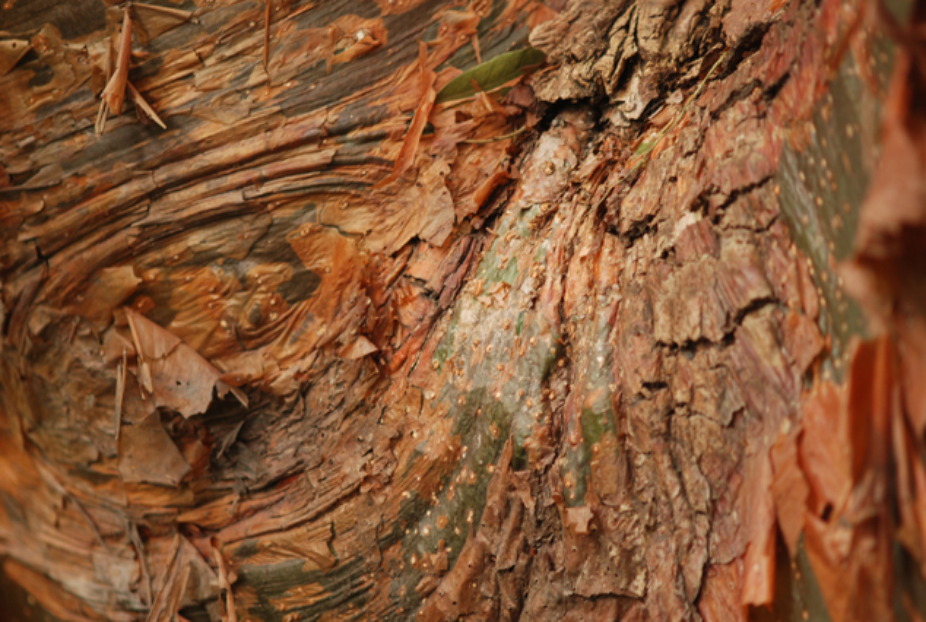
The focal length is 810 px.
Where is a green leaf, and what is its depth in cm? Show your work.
Location: (491, 73)
Endpoints: (435, 100), (542, 53)
Apparent size = sqrt((542 - 435)^2 + (100 - 53)^2) = 117 px
Real size: about 5.0 cm
Depth = focal length * real size / apparent size = 810 * 5.0 / 117 = 34.6 cm
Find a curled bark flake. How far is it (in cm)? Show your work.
Location: (418, 118)
Endpoints: (390, 183), (427, 45)
Apparent size = sqrt((427 - 390)^2 + (183 - 45)^2) = 143 px
Real size: about 6.2 cm
Depth = focal length * real size / apparent size = 810 * 6.2 / 143 = 35.1 cm
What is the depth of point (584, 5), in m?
0.340
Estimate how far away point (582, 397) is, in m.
0.292
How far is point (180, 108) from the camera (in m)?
0.356
